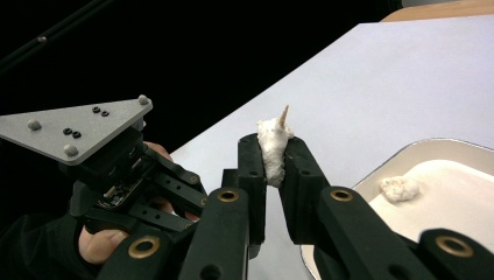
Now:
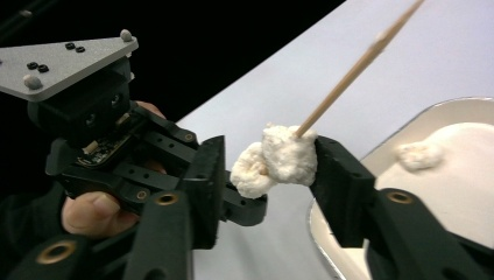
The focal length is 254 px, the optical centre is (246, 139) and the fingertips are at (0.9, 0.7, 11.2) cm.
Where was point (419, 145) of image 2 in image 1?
[399, 179]
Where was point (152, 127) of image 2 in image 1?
[161, 169]
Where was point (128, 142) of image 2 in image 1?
[141, 185]
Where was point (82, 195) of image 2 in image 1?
[100, 231]
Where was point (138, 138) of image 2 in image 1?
[149, 180]
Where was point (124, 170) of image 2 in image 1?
[138, 211]
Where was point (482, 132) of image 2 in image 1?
[451, 169]
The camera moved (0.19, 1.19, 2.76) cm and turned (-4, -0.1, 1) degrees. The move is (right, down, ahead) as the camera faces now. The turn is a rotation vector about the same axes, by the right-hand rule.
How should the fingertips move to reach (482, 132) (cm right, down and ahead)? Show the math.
Match in image 1: (451, 169)
Lens distortion: small
Without the rotation = (451, 169) rotated by (4, 0.1, -1) degrees = (451, 148)
Disparity in x = 451 - 482 = -31 px
Pixels from centre = 451 - 246 = 205 px
Depth = (focal length * move right - pixels from centre * move ahead) / disparity = (254 * 0.19 - 205 * 2.76) / (-31) = (48.26 - 565.8) / (-31) = -517.54 / (-31) = 16.7 cm
Right of the camera ~ 15.7 cm
Down from the camera ~ -0.5 cm
Offset = (right, down, depth) - fingertips = (15.7, -0.5, 16.7) - (0.9, 0.7, 11.2) = (14.8, -1.2, 5.5) cm
Between the fingers? no
